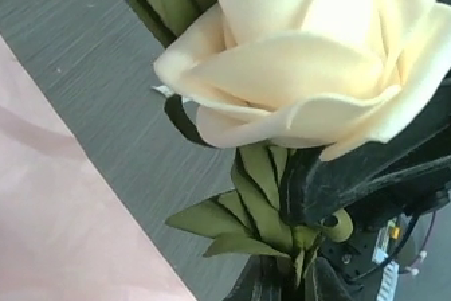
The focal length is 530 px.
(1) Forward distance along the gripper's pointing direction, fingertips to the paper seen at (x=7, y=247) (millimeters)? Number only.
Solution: 90
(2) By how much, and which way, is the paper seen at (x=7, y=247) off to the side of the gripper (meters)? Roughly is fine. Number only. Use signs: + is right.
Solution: -0.17
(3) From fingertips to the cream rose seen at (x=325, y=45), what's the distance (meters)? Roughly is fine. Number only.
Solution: 0.08
